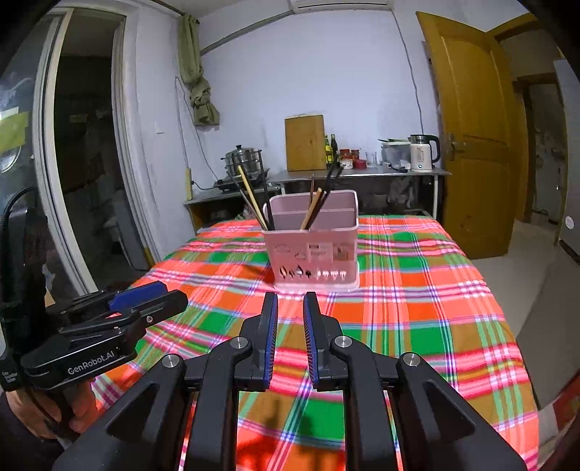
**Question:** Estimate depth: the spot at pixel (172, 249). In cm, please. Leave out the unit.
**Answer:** 145.2

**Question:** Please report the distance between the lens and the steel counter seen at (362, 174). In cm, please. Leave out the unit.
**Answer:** 127.9

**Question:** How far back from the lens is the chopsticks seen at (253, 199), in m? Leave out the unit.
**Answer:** 0.341

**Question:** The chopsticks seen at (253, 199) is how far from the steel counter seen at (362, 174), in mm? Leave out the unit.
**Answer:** 1125

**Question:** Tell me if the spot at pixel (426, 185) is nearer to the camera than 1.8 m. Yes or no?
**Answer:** yes

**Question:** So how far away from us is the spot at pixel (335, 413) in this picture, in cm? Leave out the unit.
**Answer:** 16.9

